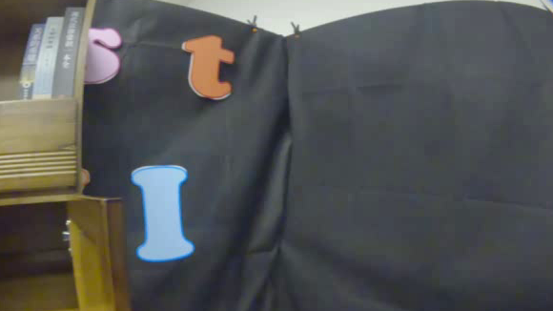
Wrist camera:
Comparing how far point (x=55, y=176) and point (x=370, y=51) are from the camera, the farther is point (x=370, y=51).
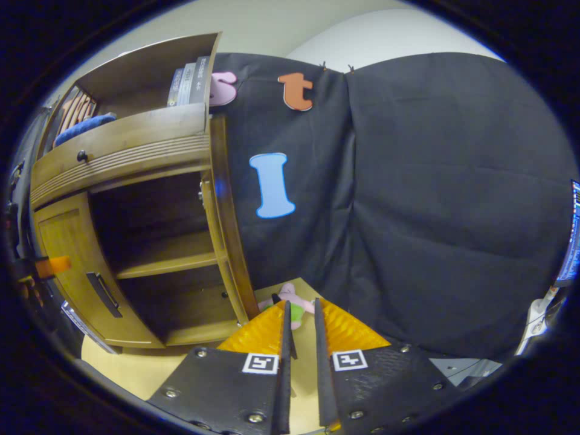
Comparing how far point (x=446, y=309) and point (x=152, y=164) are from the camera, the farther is point (x=446, y=309).
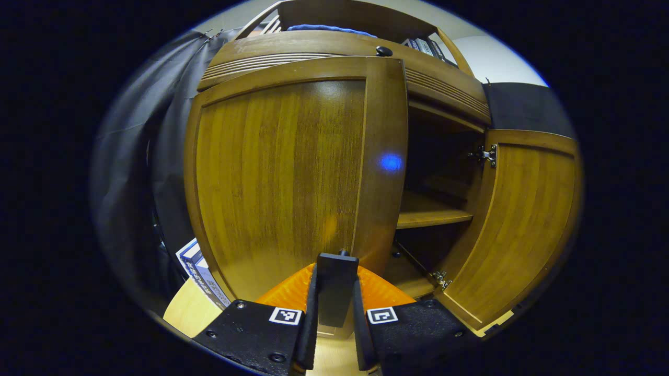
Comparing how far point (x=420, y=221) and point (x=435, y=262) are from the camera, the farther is point (x=435, y=262).
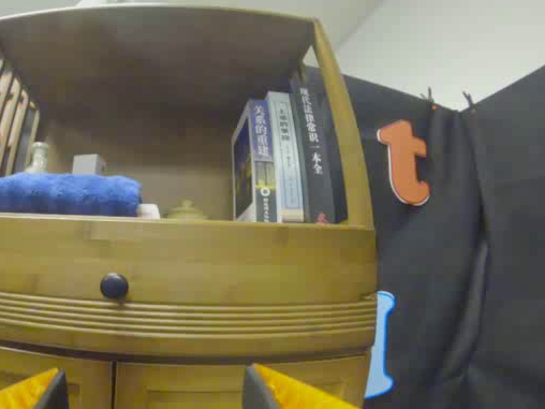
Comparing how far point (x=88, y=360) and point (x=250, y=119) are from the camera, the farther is point (x=250, y=119).
